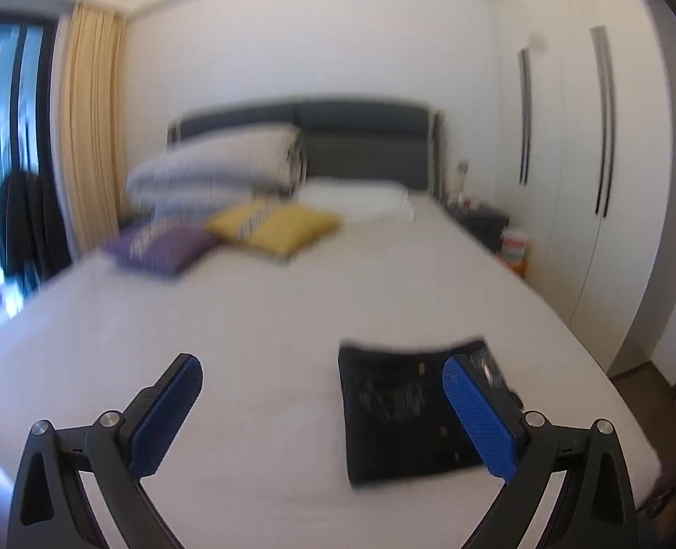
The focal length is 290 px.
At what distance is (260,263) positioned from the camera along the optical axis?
101.7 centimetres

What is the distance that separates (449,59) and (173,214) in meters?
2.146

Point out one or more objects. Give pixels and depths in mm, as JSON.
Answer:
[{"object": "pants", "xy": [397, 417], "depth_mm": 409}, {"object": "white bed", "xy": [261, 338], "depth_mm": 632}]

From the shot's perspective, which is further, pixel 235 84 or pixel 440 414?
pixel 235 84

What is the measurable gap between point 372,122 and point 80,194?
6.980ft

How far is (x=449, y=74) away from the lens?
5.397 feet

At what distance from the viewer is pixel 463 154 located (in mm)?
1909

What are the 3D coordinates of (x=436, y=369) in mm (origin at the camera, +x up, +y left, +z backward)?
(-176, -185, -504)

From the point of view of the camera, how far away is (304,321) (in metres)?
0.700

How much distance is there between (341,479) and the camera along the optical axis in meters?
0.333

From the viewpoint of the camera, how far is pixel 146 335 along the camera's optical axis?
23.86 inches

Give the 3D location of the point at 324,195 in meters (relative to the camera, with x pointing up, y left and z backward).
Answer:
(0.451, 0.078, -1.628)

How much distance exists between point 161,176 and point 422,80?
1819 millimetres

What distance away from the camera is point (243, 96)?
1.719 m

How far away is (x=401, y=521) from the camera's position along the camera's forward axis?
0.267m

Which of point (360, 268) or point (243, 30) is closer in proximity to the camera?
point (360, 268)

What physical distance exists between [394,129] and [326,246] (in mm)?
1143

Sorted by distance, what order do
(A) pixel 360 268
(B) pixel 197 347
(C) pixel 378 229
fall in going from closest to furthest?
(B) pixel 197 347 → (A) pixel 360 268 → (C) pixel 378 229
